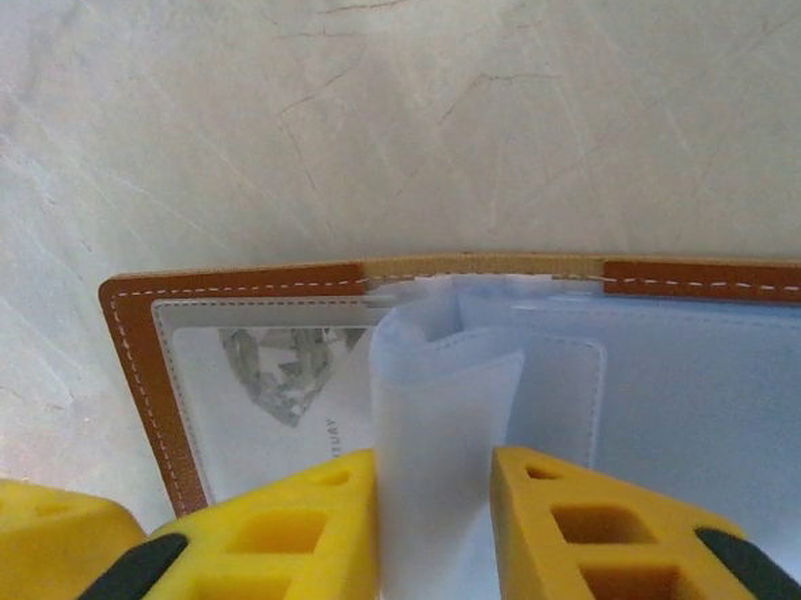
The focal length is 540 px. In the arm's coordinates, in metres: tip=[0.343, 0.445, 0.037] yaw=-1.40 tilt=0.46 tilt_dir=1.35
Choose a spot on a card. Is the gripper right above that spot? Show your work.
Card: pixel (272, 383)
Spot straight below the gripper: (436, 477)
Error right in the picture ≈ -0.043 m
Error up in the picture ≈ 0.004 m
Picture right, in the arm's axes = (cos(yaw), sin(yaw)) = (cos(-1.40), sin(-1.40)) = (0.170, -0.985)
Picture up, in the arm's axes = (-sin(yaw), cos(yaw)) = (0.985, 0.170)
Move = error right · picture right + error up · picture up = -0.043 · (0.170, -0.985) + 0.004 · (0.985, 0.170) = (-0.003, 0.043) m
Goal = tip + move = (0.343, 0.445) + (-0.003, 0.043) = (0.340, 0.488) m
Length of the move = √((-0.003)² + 0.043²) = 0.043 m
Lined up (within 0.02 m)? 0.043 ≥ 0.02, so no
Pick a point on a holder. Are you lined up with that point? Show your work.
Holder: pixel (231, 281)
Spot straight below the gripper: (436, 477)
Error right in the picture ≈ -0.049 m
Error up in the picture ≈ 0.028 m
Picture right, in the arm's axes = (cos(yaw), sin(yaw)) = (cos(-1.40), sin(-1.40)) = (0.170, -0.985)
Picture up, in the arm's axes = (-sin(yaw), cos(yaw)) = (0.985, 0.170)
Move = error right · picture right + error up · picture up = -0.049 · (0.170, -0.985) + 0.028 · (0.985, 0.170) = (0.019, 0.053) m
Goal = tip + move = (0.343, 0.445) + (0.019, 0.053) = (0.362, 0.498) m
Length of the move = √(0.019² + 0.053²) = 0.056 m
Lined up (within 0.02 m)? 0.056 ≥ 0.02, so no
